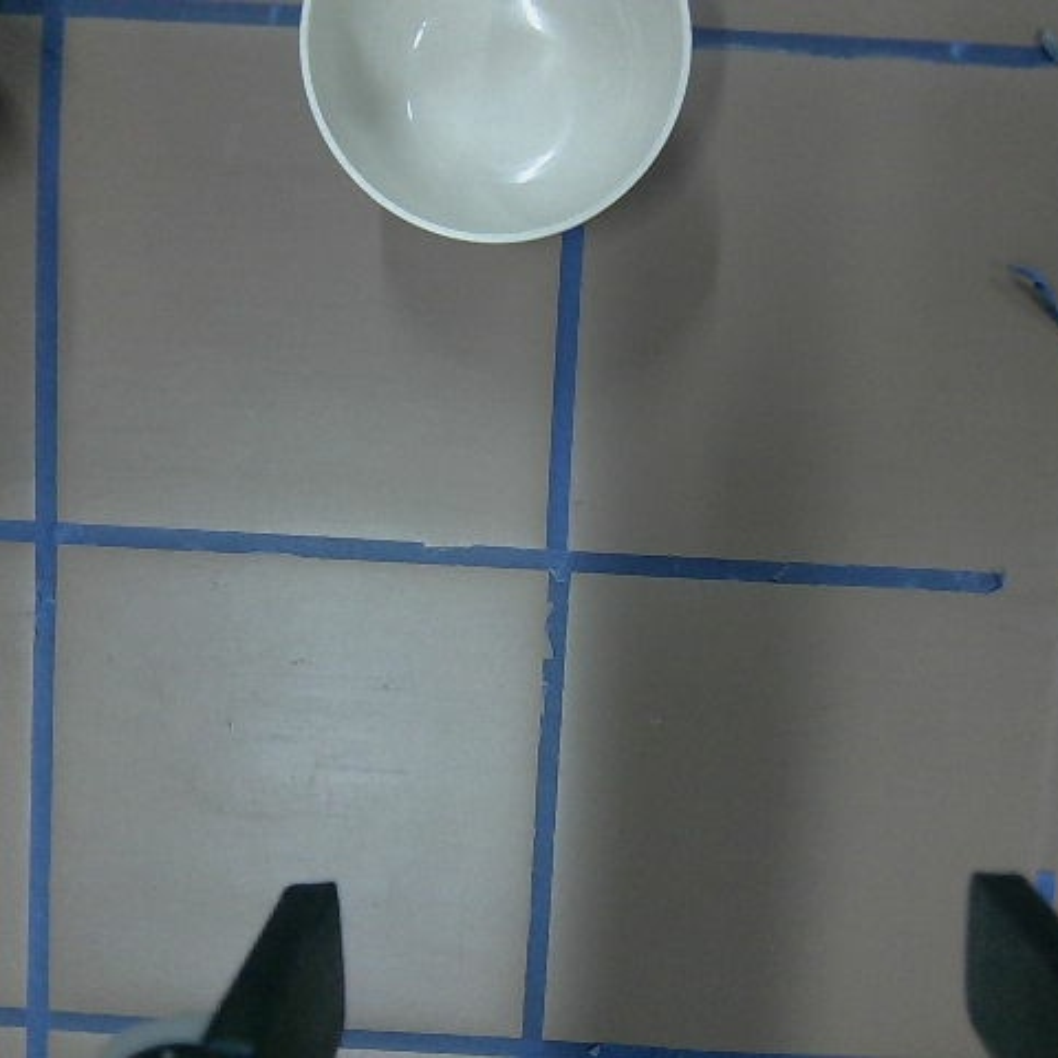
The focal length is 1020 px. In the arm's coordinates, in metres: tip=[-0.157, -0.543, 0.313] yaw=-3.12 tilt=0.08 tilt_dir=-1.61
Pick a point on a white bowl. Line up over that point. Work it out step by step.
White bowl: pixel (494, 100)
Where the gripper would land: (597, 632)
Offset right in the image ≈ -0.042 m
Offset up in the image ≈ 0.241 m
Image right, in the arm's axes = (cos(yaw), sin(yaw)) = (cos(-3.12), sin(-3.12)) = (-1.000, -0.022)
Image up, in the arm's axes = (-sin(yaw), cos(yaw)) = (0.022, -1.000)
Move = offset right * image right + offset up * image up = -0.042 * (-1.000, -0.022) + 0.241 * (0.022, -1.000) = (0.047, -0.240) m
Goal = tip + move = (-0.157, -0.543) + (0.047, -0.240) = (-0.110, -0.783) m
Length of the move = sqrt(0.047^2 + (-0.240)^2) = 0.245 m
Lined up already (within 0.02 m)? 0.245 >= 0.02, so no
